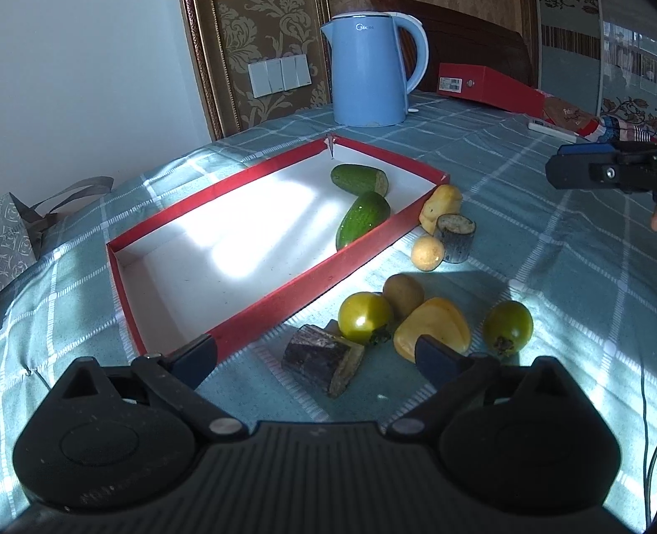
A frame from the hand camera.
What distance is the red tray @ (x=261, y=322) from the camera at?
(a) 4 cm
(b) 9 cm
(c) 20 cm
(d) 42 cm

c

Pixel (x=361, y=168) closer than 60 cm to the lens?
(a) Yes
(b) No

a

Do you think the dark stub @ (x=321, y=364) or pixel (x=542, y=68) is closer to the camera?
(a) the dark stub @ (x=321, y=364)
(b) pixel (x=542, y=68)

a

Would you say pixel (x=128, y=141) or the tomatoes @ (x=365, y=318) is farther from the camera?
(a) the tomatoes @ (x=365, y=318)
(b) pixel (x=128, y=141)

b

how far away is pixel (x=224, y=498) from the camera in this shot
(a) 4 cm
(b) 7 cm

a

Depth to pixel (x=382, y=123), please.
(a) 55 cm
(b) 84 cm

a

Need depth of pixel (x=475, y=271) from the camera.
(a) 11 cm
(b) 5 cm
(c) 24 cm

c

